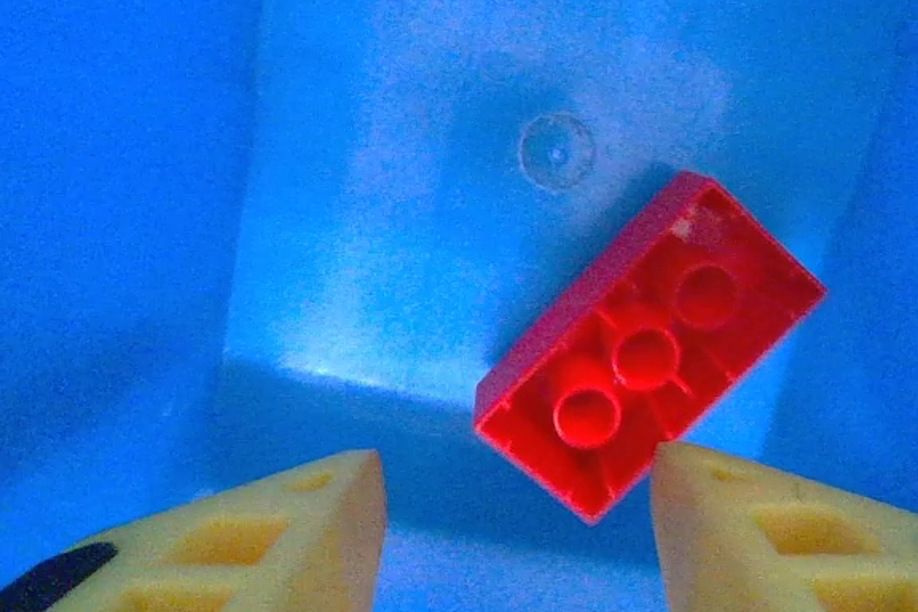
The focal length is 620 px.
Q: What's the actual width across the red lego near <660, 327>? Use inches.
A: About 1.4 inches
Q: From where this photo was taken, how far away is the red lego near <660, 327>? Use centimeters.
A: About 11.6 centimeters
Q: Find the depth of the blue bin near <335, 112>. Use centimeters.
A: About 12.7 centimeters
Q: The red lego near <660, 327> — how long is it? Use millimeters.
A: About 63 millimeters
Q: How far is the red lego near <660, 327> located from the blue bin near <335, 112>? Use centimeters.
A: About 7.8 centimeters
